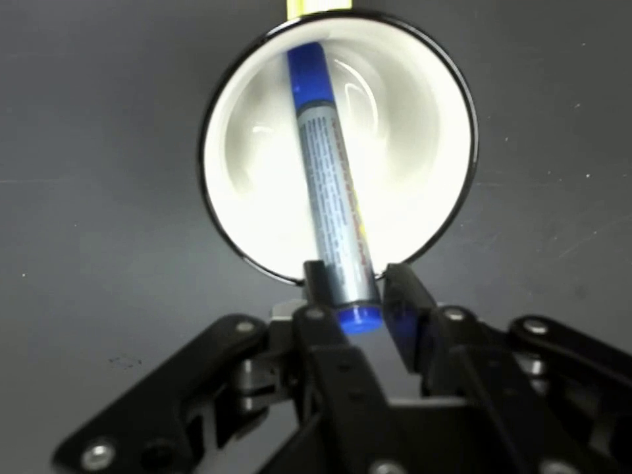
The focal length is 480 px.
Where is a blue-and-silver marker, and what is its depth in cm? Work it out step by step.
Position in the image: (332, 178)
Edge pixels: (308, 193), (352, 184)
Apparent size = sqrt((352 - 308)**2 + (193 - 184)**2) = 45 px
True size ~ 1.7 cm
Depth = focal length * true size / apparent size = 480 * 1.7 / 45 = 18.1 cm
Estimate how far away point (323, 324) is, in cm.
12.2
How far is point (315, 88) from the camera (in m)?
0.197
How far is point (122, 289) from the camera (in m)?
0.282
